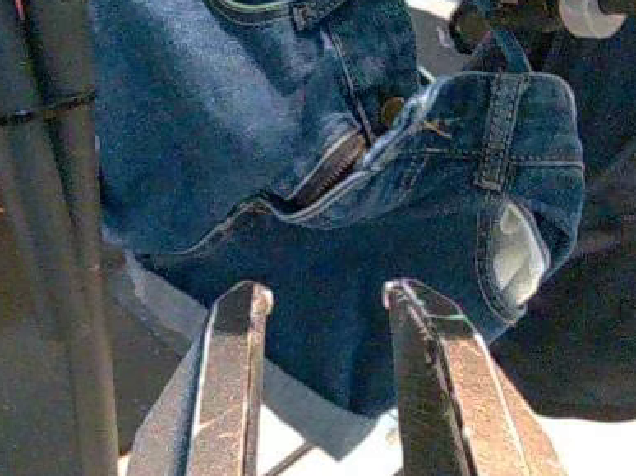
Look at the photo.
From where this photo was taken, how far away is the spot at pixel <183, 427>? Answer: Close to 7.6 centimeters.
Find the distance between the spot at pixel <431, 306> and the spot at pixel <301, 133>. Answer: They're about 27.1 centimeters apart.
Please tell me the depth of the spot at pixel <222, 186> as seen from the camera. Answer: Roughly 36.5 centimeters from the viewpoint.
